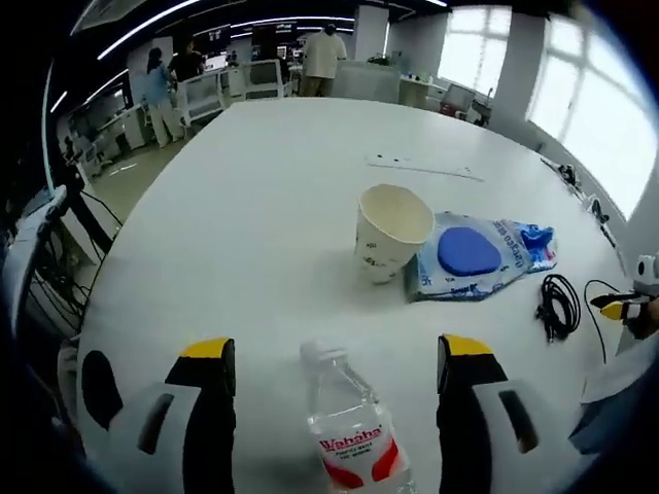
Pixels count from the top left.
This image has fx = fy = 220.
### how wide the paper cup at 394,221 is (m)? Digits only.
0.080

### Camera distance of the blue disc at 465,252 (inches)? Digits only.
9.5

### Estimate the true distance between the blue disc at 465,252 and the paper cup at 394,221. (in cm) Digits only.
11.5

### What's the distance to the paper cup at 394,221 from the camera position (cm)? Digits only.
20.9

